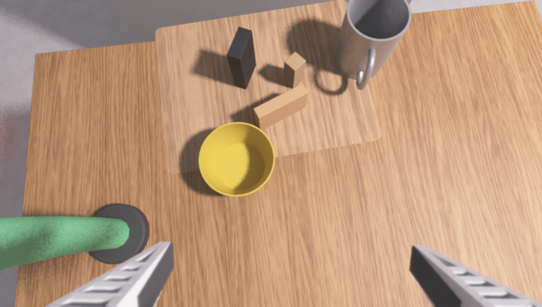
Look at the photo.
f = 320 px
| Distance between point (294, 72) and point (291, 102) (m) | 0.050 |
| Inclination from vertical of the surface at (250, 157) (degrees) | 90 |
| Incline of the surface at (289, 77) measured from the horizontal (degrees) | 90 |
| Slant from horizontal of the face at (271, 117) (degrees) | 90 |
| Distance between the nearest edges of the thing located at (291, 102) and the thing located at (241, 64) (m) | 0.061 |
